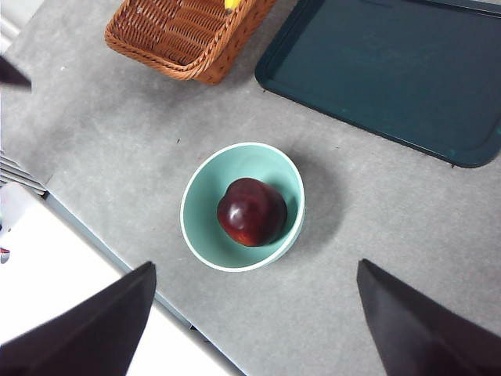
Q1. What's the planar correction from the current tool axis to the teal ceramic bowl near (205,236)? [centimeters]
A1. left: 5, down: 9

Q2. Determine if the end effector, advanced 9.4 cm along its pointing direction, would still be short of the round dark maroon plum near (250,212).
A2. yes

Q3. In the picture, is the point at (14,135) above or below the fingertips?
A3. above

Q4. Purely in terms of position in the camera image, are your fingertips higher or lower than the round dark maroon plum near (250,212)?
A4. lower

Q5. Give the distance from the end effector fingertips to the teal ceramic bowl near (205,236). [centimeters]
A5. 22

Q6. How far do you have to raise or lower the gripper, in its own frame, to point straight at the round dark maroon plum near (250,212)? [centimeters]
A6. down: 6

